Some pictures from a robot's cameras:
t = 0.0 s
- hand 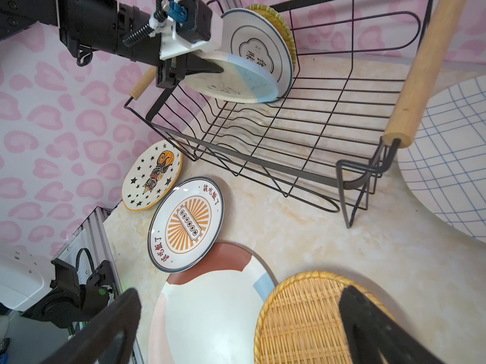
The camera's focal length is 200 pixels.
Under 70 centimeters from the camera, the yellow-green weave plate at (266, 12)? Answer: yes
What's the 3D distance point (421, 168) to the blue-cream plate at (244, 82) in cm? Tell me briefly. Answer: approx 30.2 centimeters
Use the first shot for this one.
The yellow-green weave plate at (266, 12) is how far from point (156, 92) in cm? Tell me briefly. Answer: Roughly 38.9 centimeters.
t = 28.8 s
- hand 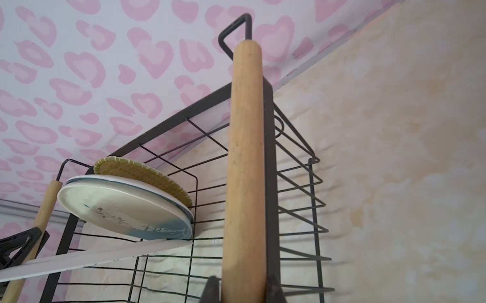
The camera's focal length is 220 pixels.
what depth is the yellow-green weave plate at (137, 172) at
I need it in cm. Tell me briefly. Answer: Close to 30.2 centimeters.
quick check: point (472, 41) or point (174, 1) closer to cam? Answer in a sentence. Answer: It looks like point (472, 41) is nearer.
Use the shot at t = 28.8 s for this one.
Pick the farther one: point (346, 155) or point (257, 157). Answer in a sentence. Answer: I think point (346, 155).
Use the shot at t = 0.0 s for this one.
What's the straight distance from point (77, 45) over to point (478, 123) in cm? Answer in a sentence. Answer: That's roughly 53.4 centimeters.
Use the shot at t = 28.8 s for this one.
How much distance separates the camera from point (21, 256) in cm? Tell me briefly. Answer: Estimated at 31.9 centimeters.
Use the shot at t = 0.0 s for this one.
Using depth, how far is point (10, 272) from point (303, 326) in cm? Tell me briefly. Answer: roughly 42.3 centimeters
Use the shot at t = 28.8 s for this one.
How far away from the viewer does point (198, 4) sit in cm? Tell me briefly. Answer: Maybe 32.3 centimeters.
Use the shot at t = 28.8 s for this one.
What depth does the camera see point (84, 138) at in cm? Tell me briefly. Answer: Roughly 49.8 centimeters from the viewpoint.
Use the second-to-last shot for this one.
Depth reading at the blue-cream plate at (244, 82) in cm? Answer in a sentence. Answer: Its depth is about 36.6 centimeters.
